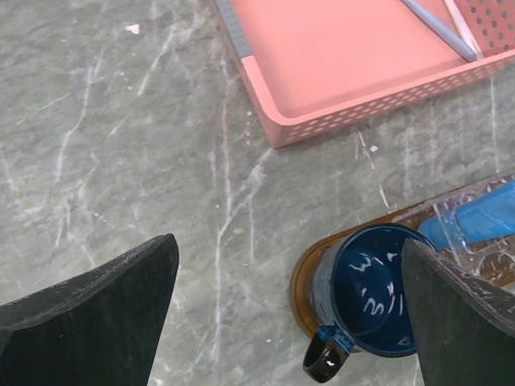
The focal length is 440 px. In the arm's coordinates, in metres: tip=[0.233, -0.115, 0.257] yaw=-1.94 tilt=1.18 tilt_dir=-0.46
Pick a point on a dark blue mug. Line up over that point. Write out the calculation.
Dark blue mug: pixel (356, 284)
Going straight down, the gripper lands at: (234, 292)
Error right in the picture ≈ 0.099 m
Error up in the picture ≈ 0.008 m
Picture right, in the arm's axes = (cos(yaw), sin(yaw)) = (cos(-1.94), sin(-1.94)) = (-0.361, -0.933)
Picture up, in the arm's axes = (-sin(yaw), cos(yaw)) = (0.933, -0.361)
Move = error right · picture right + error up · picture up = 0.099 · (-0.361, -0.933) + 0.008 · (0.933, -0.361) = (-0.028, -0.095) m
Goal = tip + move = (0.233, -0.115) + (-0.028, -0.095) = (0.205, -0.210) m
Distance to move = √((-0.028)² + (-0.095)²) = 0.099 m
Lined up already (within 0.02 m)? 0.099 ≥ 0.02, so no
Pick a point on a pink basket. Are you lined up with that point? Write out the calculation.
Pink basket: pixel (341, 57)
Going straight down, the gripper lands at: (234, 292)
Error right in the picture ≈ 0.095 m
Error up in the picture ≈ 0.242 m
Picture right, in the arm's axes = (cos(yaw), sin(yaw)) = (cos(-1.94), sin(-1.94)) = (-0.361, -0.933)
Picture up, in the arm's axes = (-sin(yaw), cos(yaw)) = (0.933, -0.361)
Move = error right · picture right + error up · picture up = 0.095 · (-0.361, -0.933) + 0.242 · (0.933, -0.361) = (0.191, -0.176) m
Goal = tip + move = (0.233, -0.115) + (0.191, -0.176) = (0.424, -0.291) m
Distance to move = √(0.191² + (-0.176)²) = 0.260 m
Lined up (within 0.02 m)? 0.260 ≥ 0.02, so no
